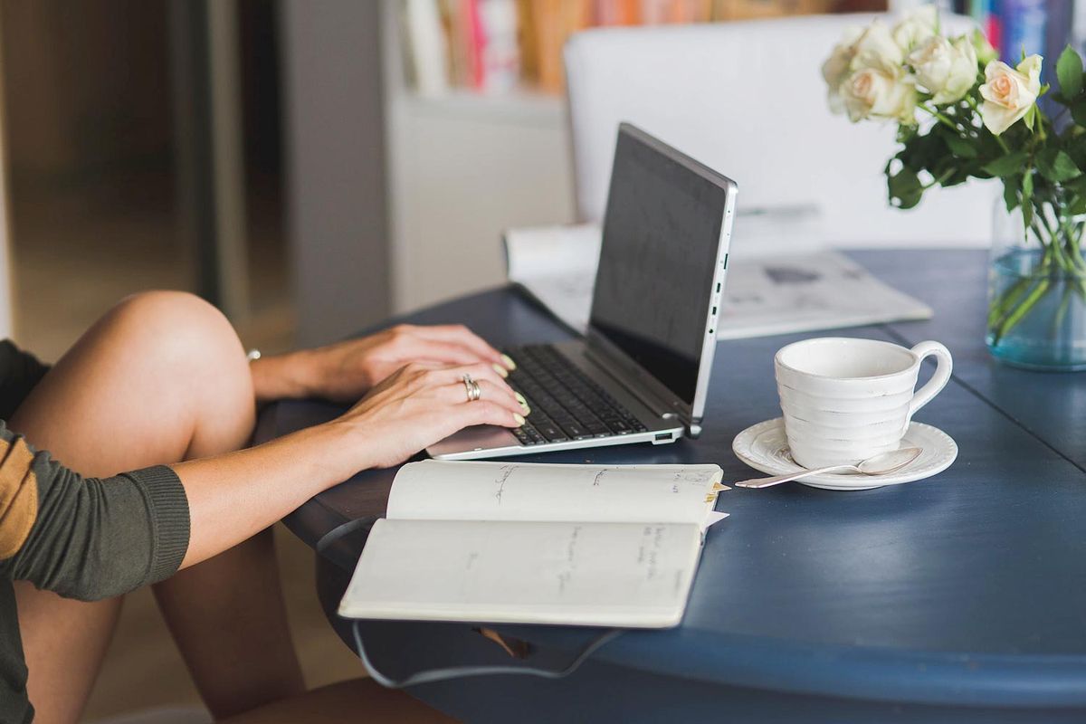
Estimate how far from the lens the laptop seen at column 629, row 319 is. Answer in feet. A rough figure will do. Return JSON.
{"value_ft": 5}

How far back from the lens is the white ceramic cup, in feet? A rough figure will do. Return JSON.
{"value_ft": 4}

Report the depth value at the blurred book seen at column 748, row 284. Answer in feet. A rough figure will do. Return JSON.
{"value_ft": 6}

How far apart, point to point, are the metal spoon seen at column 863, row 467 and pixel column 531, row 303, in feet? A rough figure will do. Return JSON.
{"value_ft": 2}

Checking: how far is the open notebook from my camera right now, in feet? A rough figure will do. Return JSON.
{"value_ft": 4}

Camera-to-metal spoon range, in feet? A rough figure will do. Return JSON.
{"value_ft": 4}

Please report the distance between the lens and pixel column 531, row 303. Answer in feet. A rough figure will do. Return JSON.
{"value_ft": 6}

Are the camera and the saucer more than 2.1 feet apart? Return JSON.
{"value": true}

